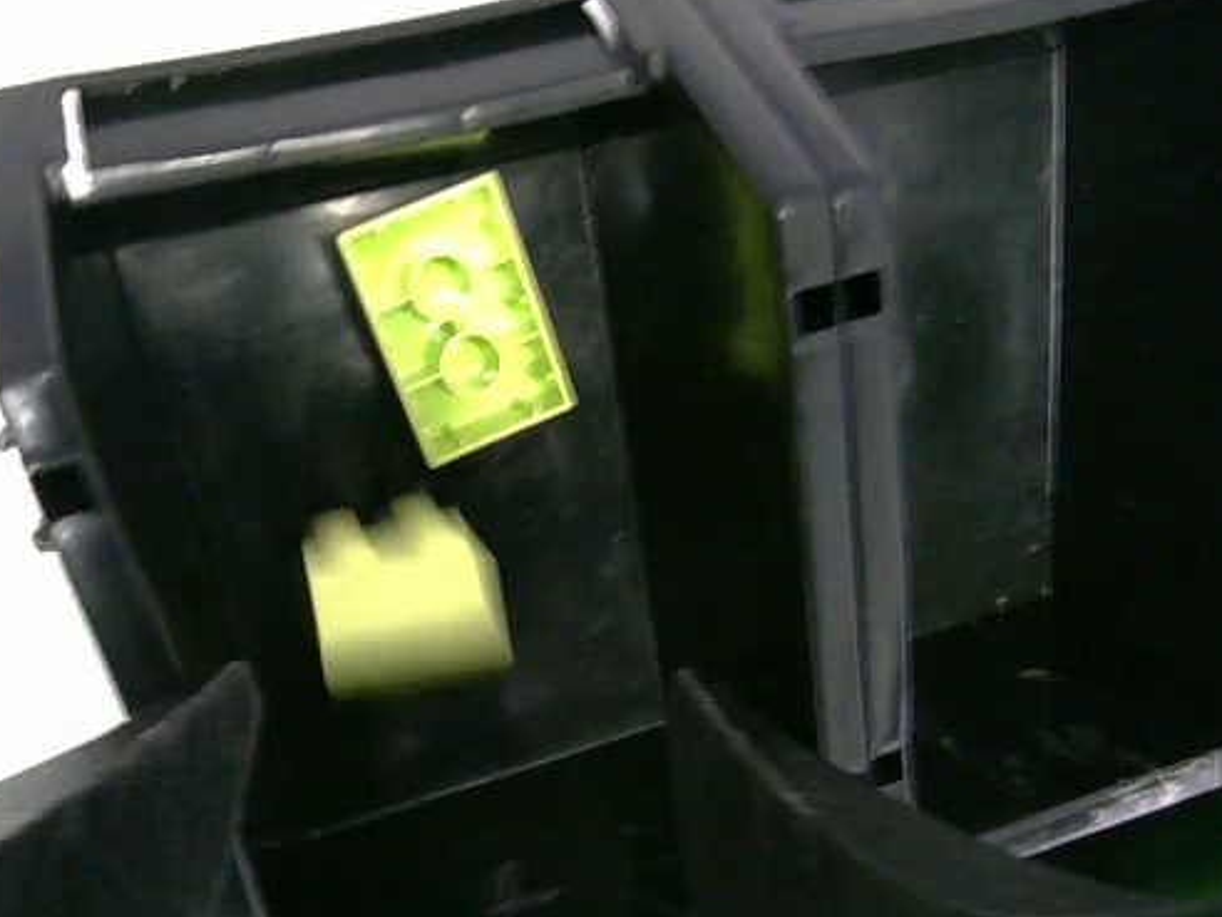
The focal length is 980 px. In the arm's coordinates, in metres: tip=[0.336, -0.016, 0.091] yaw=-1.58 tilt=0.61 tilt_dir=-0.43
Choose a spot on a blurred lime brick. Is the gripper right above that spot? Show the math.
Blurred lime brick: pixel (408, 605)
Spot straight below the gripper: (433, 639)
Gap right in the image ~ -0.003 m
Gap up in the image ~ 0.005 m
Image right, in the arm's axes = (cos(yaw), sin(yaw)) = (cos(-1.58), sin(-1.58)) = (-0.009, -1.000)
Image up, in the arm's axes = (-sin(yaw), cos(yaw)) = (1.000, -0.009)
Move = gap right * image right + gap up * image up = -0.003 * (-0.009, -1.000) + 0.005 * (1.000, -0.009) = (0.005, 0.003) m
New position = tip + move = (0.336, -0.016) + (0.005, 0.003) = (0.341, -0.013) m
Distance to move = sqrt(0.005**2 + 0.003**2) = 0.006 m
Lined up (within 0.02 m)? 0.006 < 0.02, so yes
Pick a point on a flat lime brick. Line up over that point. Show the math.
Flat lime brick: pixel (458, 316)
Spot straight below the gripper: (433, 639)
Gap right in the image ~ 0.014 m
Gap up in the image ~ 0.050 m
Image right, in the arm's axes = (cos(yaw), sin(yaw)) = (cos(-1.58), sin(-1.58)) = (-0.009, -1.000)
Image up, in the arm's axes = (-sin(yaw), cos(yaw)) = (1.000, -0.009)
Move = gap right * image right + gap up * image up = 0.014 * (-0.009, -1.000) + 0.050 * (1.000, -0.009) = (0.050, -0.014) m
New position = tip + move = (0.336, -0.016) + (0.050, -0.014) = (0.386, -0.030) m
Distance to move = sqrt(0.050**2 + (-0.014)**2) = 0.052 m
Lined up to begin with (within 0.02 m)? 0.052 >= 0.02, so no
